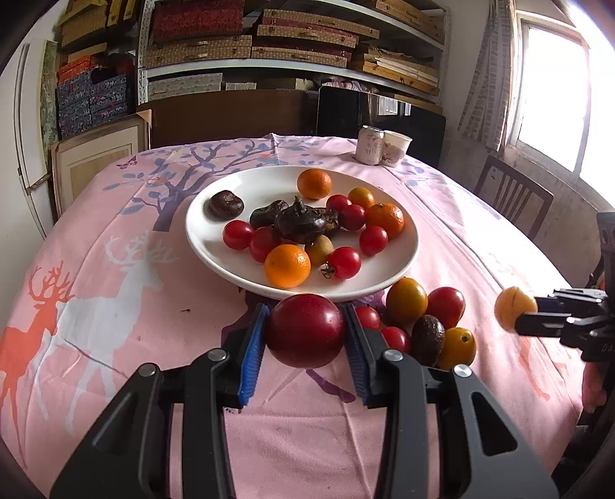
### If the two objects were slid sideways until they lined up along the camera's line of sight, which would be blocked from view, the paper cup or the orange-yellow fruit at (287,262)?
the paper cup

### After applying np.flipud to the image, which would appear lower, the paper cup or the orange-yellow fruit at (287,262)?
the paper cup

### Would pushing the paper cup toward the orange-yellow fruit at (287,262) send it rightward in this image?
no

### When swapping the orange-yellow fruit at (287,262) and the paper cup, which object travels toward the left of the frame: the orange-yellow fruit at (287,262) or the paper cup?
the paper cup

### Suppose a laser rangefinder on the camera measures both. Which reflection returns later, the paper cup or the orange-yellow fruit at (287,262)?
the paper cup

